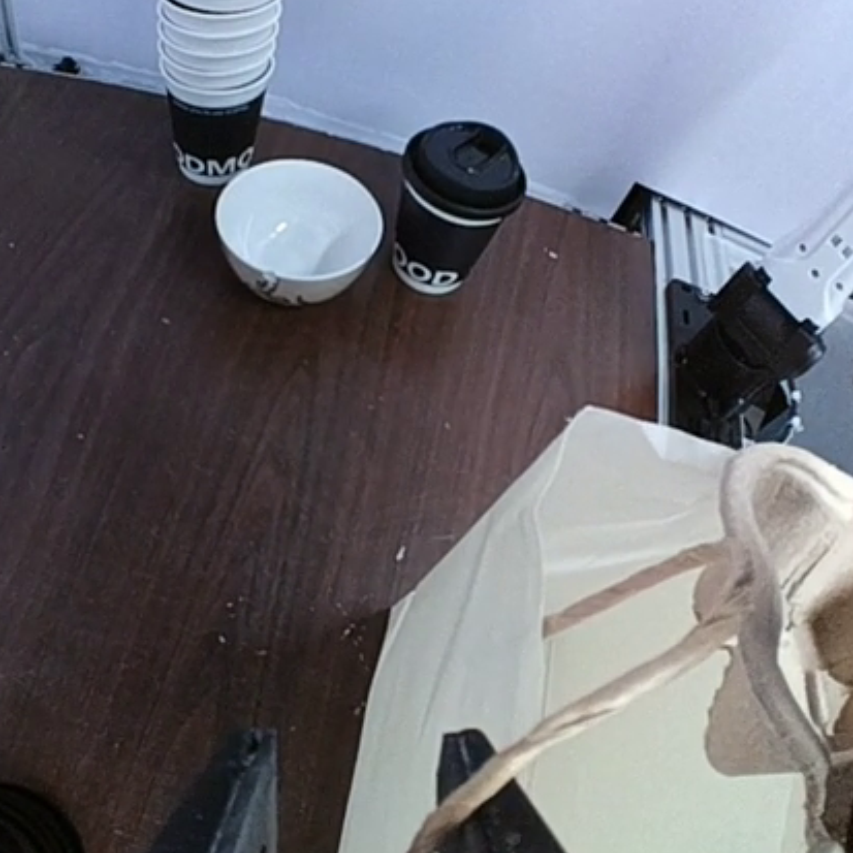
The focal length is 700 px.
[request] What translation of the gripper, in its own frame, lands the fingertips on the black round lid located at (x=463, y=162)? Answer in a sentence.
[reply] From the current fingertip position, the black round lid located at (x=463, y=162) is reached by moving 0.071 m right, 0.050 m up and 0.413 m forward.
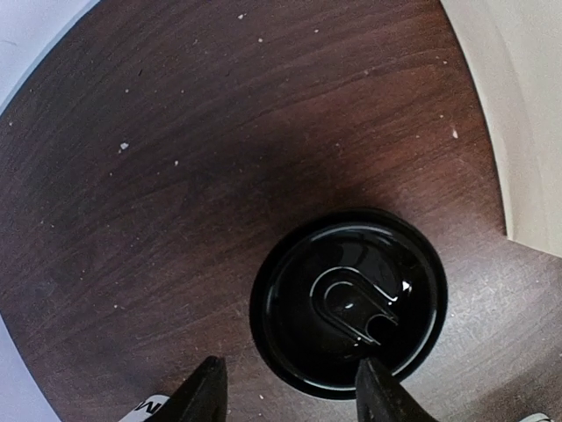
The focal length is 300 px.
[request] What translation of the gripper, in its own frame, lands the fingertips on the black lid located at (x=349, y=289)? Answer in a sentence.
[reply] From the current fingertip position, the black lid located at (x=349, y=289) is reached by moving 0.028 m right, 0.000 m up and 0.048 m forward.
